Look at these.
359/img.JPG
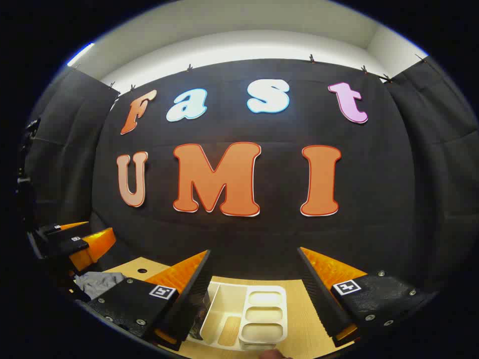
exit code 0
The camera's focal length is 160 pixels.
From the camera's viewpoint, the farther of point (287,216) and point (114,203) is point (114,203).
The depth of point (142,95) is 753 mm.
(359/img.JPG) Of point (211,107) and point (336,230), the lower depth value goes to point (336,230).
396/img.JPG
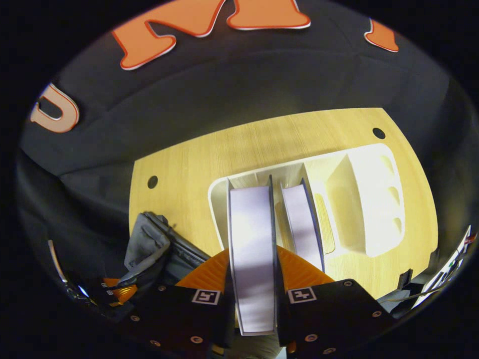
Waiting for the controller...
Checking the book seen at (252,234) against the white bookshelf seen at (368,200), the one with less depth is the book.
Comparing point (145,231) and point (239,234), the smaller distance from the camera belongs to point (239,234).
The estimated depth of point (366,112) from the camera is 408 mm.
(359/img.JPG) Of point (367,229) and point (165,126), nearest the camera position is point (367,229).
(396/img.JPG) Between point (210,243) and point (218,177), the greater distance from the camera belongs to point (218,177).
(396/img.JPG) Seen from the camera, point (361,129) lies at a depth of 396 mm.
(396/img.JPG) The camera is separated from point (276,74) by 288 mm.
